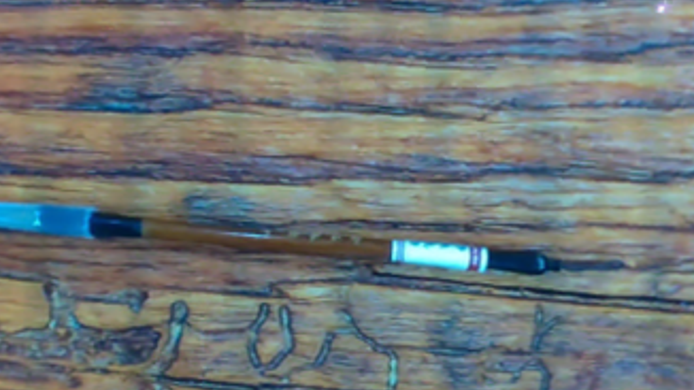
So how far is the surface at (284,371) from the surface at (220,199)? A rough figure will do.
0.07 meters
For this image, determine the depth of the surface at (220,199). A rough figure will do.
0.38 meters
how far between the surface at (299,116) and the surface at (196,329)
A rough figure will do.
0.09 meters
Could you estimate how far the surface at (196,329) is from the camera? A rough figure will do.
0.38 meters
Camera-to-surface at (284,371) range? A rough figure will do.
0.38 meters
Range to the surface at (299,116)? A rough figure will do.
0.38 meters
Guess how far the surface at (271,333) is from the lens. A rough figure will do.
0.38 meters
